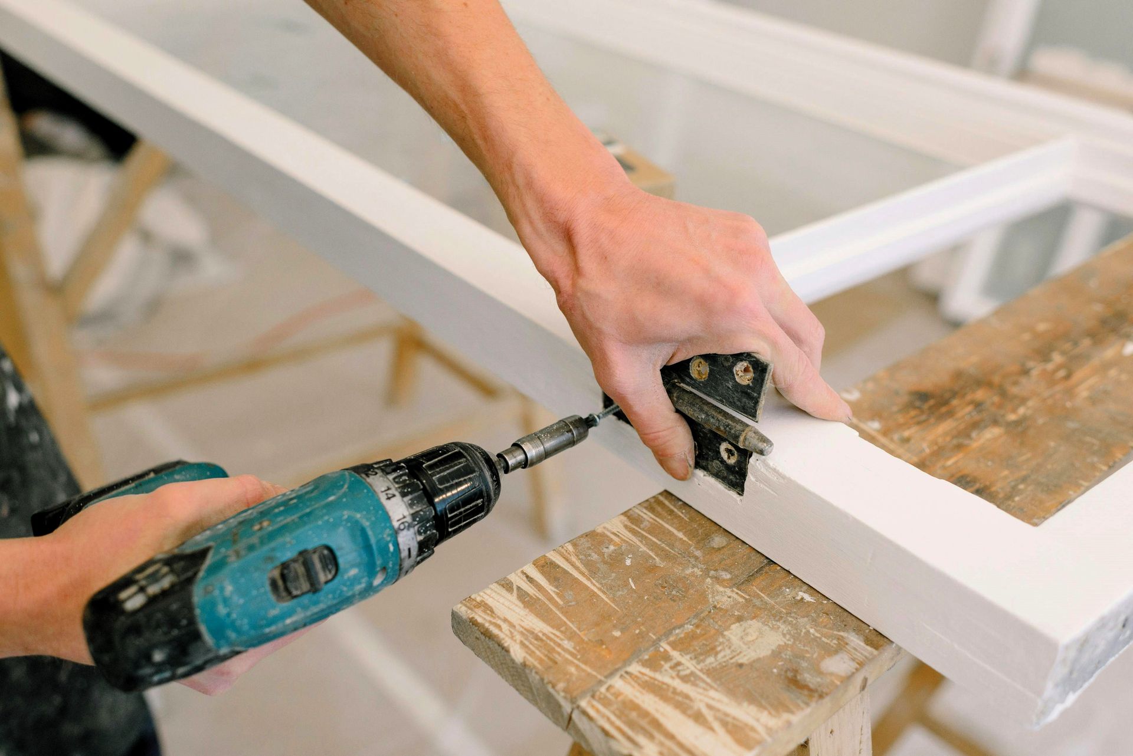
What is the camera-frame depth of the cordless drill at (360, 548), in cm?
48.0
